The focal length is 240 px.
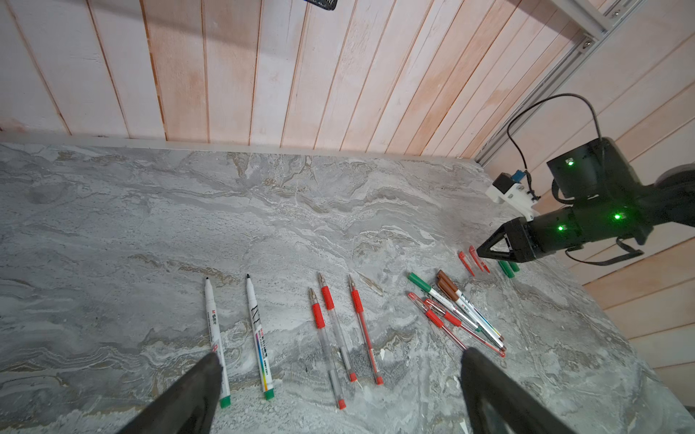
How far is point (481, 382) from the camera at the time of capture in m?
0.080

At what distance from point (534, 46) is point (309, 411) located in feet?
2.741

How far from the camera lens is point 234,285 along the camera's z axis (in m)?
0.310

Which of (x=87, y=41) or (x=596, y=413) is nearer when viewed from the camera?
(x=87, y=41)

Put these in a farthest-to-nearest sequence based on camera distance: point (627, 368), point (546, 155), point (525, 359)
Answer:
1. point (546, 155)
2. point (627, 368)
3. point (525, 359)

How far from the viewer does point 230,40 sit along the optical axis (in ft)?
1.179

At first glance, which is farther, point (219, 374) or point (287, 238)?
point (287, 238)

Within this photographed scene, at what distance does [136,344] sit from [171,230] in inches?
5.17

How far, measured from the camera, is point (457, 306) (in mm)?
422

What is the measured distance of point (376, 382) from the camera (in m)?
0.304

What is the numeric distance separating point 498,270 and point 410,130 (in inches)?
14.87

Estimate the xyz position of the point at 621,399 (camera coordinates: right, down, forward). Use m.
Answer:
(0.510, 0.296, 0.440)

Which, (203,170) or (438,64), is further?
(438,64)

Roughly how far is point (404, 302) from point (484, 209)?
1.363 ft

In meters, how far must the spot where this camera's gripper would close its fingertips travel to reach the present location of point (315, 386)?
0.224

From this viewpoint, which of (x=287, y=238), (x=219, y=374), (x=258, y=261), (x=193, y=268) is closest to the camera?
(x=219, y=374)

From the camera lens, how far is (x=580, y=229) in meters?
0.348

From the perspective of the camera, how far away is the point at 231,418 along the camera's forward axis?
23.8cm

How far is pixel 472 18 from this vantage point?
479mm

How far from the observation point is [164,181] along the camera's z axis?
0.357 meters

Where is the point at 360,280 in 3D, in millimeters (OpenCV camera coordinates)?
(32, 84, 381)

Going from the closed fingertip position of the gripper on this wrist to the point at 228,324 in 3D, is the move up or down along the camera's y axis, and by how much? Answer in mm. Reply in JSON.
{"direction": "down", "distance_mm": 59}

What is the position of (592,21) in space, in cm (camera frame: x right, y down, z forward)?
(54.4, -41.0, 52.8)

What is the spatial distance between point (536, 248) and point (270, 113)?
1.663ft

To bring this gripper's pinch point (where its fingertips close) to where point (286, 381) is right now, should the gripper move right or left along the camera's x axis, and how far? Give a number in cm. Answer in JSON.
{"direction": "left", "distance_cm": 5.9}

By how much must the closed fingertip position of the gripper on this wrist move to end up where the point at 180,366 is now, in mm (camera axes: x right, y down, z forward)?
(-161, 84, 152)

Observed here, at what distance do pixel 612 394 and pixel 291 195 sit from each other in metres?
0.668
